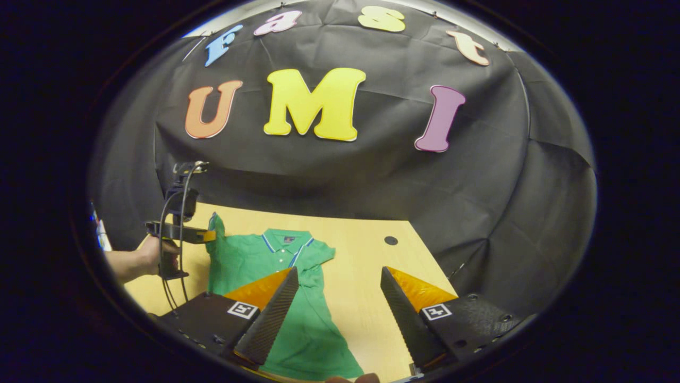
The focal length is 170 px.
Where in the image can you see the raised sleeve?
(215,226)

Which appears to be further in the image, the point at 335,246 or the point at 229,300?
the point at 335,246

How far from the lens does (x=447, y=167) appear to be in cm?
59.4

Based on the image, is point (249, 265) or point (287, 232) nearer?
point (249, 265)

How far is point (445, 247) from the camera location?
654mm

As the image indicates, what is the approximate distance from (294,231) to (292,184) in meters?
0.210

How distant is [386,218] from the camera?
2.426 ft

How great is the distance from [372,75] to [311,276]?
741mm

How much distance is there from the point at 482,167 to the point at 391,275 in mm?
754

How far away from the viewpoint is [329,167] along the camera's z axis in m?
0.619

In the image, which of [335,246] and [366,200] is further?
[366,200]

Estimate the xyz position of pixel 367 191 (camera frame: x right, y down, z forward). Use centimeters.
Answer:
(10.6, -2.1, 67.2)

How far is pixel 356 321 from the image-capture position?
11.38 inches

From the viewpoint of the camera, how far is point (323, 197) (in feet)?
2.253

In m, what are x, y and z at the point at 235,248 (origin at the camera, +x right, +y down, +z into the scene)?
(-0.331, 0.185, 0.437)

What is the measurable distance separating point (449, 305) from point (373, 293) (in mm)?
383

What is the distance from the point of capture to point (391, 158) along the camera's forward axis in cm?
59.8

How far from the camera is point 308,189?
2.187 ft
